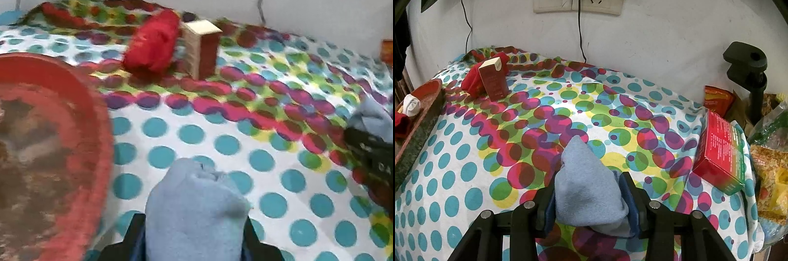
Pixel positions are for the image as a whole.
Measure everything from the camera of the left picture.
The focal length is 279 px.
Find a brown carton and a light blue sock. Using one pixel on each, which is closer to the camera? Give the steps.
Brown carton: at (202, 47), depth ≈ 27.5 cm
Light blue sock: at (194, 241), depth ≈ 8.8 cm
Depths: 8.8 < 27.5
Closer to the camera: light blue sock
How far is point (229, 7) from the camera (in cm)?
38.6
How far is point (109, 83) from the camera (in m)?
0.296
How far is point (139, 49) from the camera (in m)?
0.276
